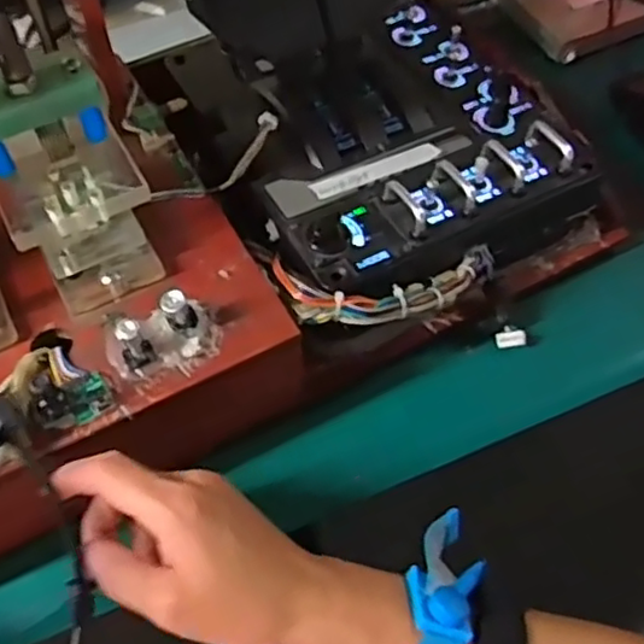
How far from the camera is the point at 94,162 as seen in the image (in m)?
0.36

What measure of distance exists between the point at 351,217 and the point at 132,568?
0.668 ft

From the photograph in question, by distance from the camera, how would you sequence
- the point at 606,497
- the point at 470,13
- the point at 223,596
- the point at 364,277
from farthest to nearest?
the point at 606,497, the point at 470,13, the point at 364,277, the point at 223,596

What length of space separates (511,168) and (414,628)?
0.778 ft

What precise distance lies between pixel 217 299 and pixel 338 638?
0.16 m

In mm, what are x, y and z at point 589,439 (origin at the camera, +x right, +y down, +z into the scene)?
(487, 215, 1346)

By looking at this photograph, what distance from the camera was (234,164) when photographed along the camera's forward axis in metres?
0.41

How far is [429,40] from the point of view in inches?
18.73

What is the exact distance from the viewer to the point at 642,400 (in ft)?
4.22

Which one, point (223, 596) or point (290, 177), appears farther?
point (290, 177)

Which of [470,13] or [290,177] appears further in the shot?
[470,13]

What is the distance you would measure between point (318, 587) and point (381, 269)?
0.16m

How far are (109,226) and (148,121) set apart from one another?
94 millimetres

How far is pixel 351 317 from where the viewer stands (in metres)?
0.36

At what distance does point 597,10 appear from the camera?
21.91 inches

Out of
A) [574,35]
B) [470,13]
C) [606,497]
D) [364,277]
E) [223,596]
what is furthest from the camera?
[606,497]

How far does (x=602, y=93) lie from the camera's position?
55.1 centimetres

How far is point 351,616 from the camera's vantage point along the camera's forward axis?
0.949 feet

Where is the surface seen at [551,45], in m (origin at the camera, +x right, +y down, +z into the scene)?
(0.175, -0.212, 0.562)

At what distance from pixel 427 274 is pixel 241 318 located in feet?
0.36

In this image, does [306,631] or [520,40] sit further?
[520,40]

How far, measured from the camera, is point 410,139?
0.42m

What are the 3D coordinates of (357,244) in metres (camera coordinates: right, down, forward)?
(0.018, -0.040, 0.378)
